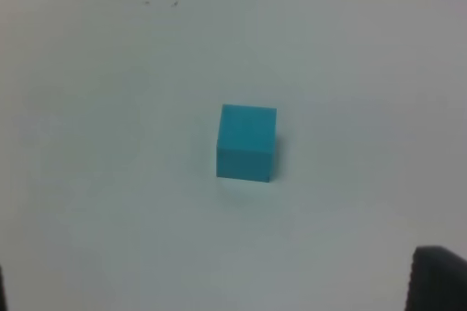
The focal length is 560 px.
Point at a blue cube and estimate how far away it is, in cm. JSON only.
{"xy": [245, 150], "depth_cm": 39.3}
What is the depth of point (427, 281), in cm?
11.0
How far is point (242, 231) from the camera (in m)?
0.393
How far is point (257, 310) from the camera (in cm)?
35.7
